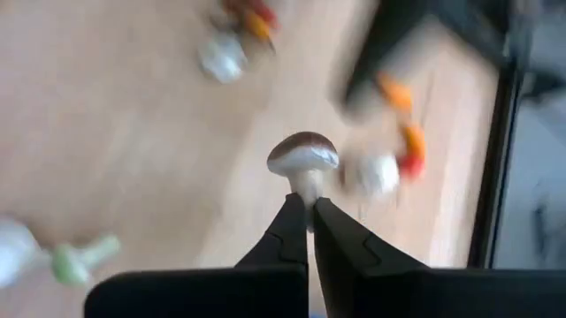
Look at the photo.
How far into the scene is the spot at column 428, row 231, counting from the camera?
Answer: 31.9 centimetres.
How far into the scene is the spot at column 193, row 296, counting from the camera?
Answer: 3.5 centimetres.
How far into the scene is the spot at column 422, row 121, counting from the camera?
Answer: 33.1 centimetres.
